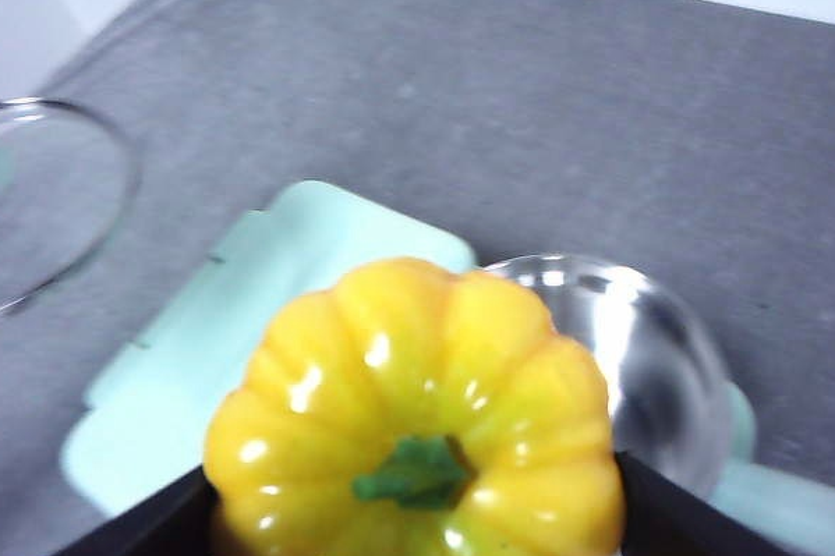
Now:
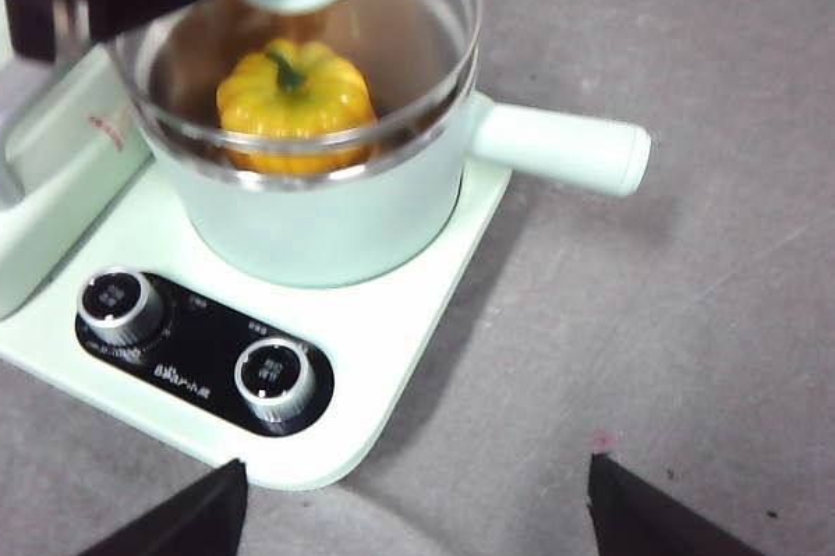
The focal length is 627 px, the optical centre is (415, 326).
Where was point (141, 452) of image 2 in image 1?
out of view
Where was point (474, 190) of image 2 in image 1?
hidden
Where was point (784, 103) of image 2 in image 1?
out of view
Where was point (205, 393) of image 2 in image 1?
out of view
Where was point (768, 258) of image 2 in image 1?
out of view
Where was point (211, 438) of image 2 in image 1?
out of view
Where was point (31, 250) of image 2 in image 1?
hidden
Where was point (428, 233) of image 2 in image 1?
hidden
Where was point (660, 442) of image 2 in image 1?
out of view
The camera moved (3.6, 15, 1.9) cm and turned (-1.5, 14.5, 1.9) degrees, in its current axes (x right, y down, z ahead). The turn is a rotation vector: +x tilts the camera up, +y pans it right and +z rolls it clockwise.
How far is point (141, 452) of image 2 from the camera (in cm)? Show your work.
Match in image 1: out of view, so can't triangulate
Estimated depth ≈ 34.0 cm
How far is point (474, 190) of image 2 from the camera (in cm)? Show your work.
Match in image 1: hidden, so can't triangulate
Estimated depth ≈ 35.0 cm
